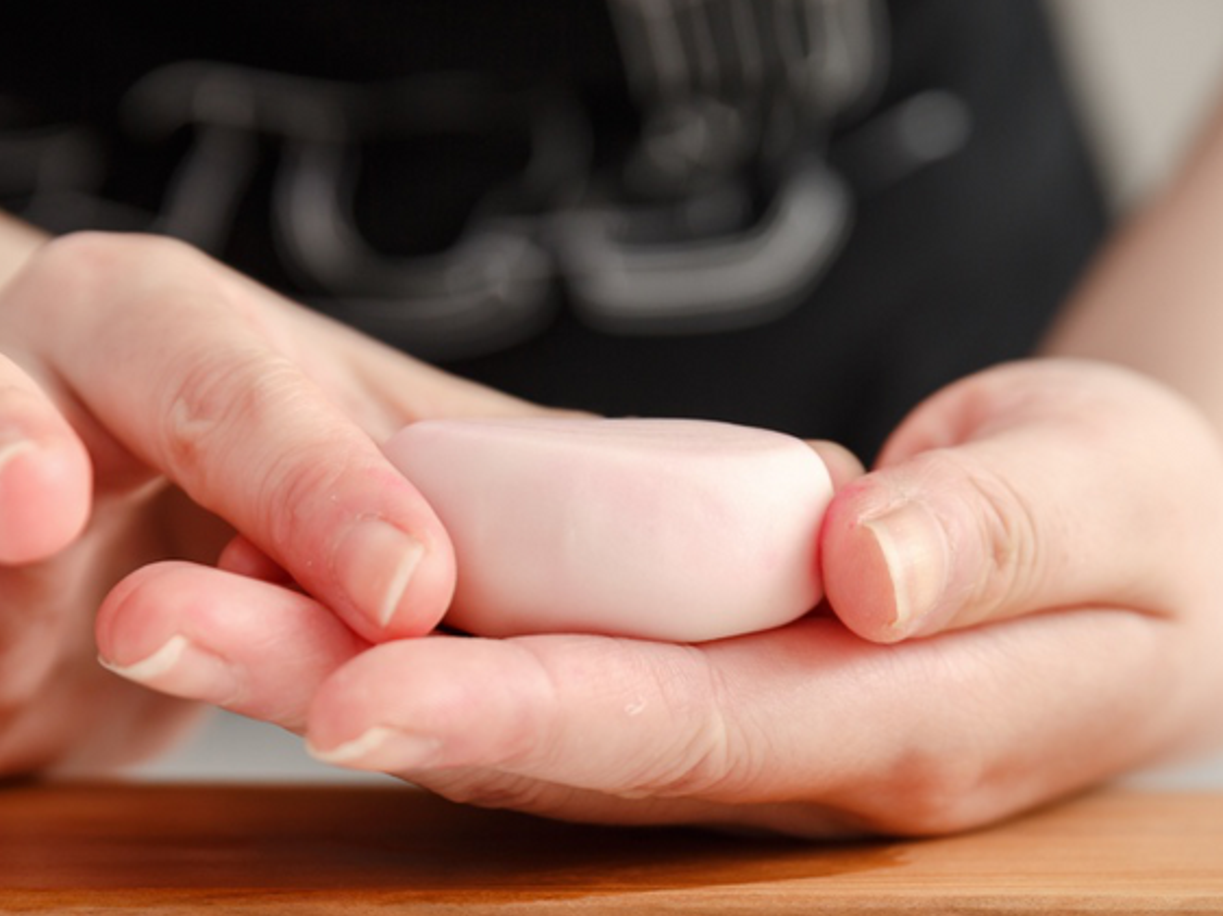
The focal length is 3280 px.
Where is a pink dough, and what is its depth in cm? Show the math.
Pixel: (621, 523)
Opposite edges: (386, 458), (814, 542)
Apparent span = sqrt((814 - 386)^2 + (542 - 458)^2) = 436 px
Physical span ≈ 5.7 cm
Distance = focal length * physical span / apparent span = 3280 * 5.7 / 436 = 42.9 cm
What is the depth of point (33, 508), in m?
0.421
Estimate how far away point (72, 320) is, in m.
0.455
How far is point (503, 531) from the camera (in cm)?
42.8
